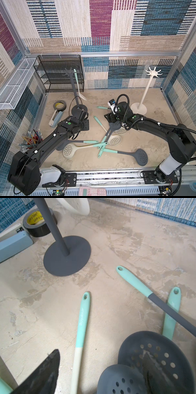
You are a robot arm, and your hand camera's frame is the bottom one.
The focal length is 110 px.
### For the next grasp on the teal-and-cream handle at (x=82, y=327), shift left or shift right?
Left

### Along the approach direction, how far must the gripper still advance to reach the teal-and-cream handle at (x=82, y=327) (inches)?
4.3 inches

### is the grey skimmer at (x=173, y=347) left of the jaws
Nope

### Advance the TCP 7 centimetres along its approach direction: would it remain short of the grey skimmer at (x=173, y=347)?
Nope

